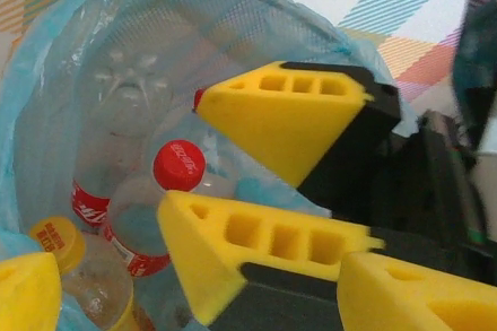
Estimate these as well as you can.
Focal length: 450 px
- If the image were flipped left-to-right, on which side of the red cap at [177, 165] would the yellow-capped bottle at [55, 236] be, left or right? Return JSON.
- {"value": "right"}
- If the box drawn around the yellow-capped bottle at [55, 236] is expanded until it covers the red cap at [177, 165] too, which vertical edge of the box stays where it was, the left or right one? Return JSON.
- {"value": "left"}
